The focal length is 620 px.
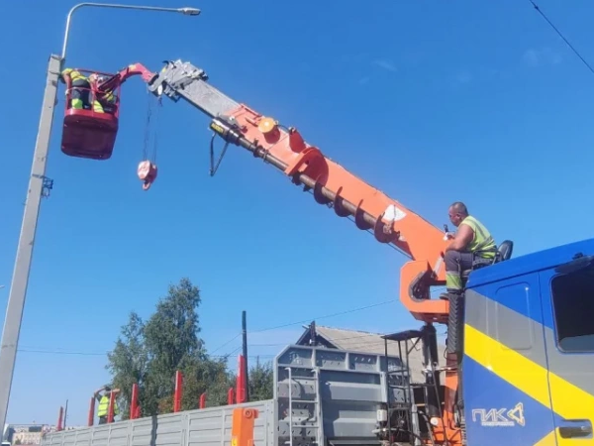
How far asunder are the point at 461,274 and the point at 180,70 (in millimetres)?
6546

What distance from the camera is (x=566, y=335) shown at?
440cm

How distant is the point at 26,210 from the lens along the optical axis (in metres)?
6.04

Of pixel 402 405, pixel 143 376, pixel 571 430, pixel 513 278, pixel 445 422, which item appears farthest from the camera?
pixel 143 376

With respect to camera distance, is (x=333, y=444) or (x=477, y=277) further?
(x=333, y=444)

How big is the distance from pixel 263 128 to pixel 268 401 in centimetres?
417

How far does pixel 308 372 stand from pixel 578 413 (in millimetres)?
3173

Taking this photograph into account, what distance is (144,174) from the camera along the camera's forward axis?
10271mm

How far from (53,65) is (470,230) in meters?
4.77

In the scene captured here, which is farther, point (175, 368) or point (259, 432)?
point (175, 368)

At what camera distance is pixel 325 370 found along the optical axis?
688 cm

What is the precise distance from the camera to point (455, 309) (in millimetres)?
5500

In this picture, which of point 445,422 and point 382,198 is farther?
point 382,198

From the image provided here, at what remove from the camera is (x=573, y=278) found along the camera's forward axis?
450 cm

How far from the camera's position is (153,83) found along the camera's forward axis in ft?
34.9

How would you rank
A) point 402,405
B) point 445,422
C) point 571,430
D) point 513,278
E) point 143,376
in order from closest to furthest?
point 571,430 < point 513,278 < point 445,422 < point 402,405 < point 143,376

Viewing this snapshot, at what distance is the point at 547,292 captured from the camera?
461 centimetres

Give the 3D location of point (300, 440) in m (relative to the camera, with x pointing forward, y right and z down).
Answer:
(6.41, 0.04, 2.25)

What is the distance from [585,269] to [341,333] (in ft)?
96.4

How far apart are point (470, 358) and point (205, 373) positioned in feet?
121

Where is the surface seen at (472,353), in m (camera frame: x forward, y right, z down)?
(5.10, 1.45, 1.08)

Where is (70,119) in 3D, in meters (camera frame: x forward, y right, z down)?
(7.95, -2.90, -1.33)

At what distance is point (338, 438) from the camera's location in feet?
22.0
